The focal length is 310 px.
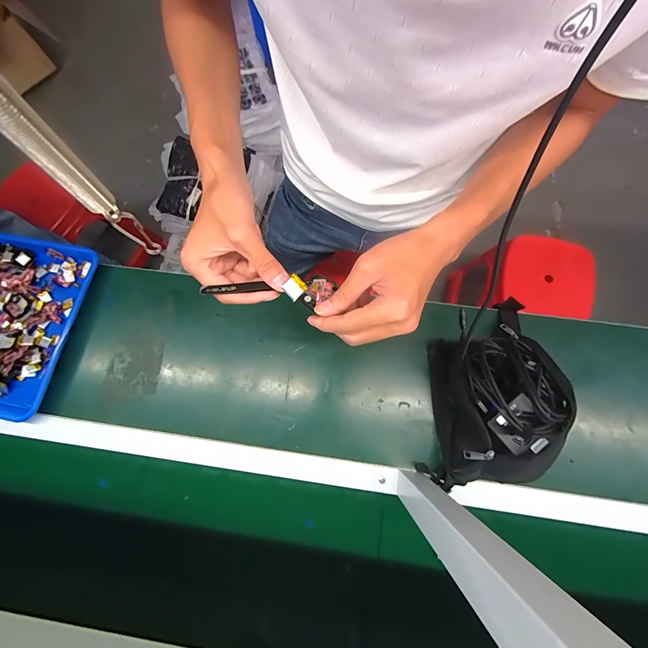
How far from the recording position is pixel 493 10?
191 mm

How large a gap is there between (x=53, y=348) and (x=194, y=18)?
57.0 cm

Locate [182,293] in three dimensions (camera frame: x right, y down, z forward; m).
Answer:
(-0.277, -0.060, 0.602)

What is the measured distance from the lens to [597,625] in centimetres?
18.7

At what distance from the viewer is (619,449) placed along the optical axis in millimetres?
514

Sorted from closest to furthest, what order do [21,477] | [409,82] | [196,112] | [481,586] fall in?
[481,586], [409,82], [196,112], [21,477]

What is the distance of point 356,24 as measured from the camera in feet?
0.708

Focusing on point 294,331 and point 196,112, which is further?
point 294,331

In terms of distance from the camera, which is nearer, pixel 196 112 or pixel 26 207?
pixel 196 112

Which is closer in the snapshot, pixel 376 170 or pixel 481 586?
pixel 481 586

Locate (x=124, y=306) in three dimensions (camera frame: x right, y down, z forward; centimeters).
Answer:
(-38.5, -3.4, 59.2)

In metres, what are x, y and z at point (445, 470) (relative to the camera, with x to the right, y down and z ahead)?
(0.188, 0.228, 0.475)

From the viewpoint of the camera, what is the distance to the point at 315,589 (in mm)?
785

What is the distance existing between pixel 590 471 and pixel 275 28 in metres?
0.723

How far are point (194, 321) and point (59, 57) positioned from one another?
2.042m

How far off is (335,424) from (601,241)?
5.200 ft

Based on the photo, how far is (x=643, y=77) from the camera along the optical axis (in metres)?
0.249

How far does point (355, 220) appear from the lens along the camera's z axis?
1.545ft

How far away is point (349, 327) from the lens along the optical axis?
0.269m

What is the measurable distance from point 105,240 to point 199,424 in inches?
53.02

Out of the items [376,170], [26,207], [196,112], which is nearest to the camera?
[196,112]

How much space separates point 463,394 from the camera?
475 millimetres

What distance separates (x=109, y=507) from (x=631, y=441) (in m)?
0.877
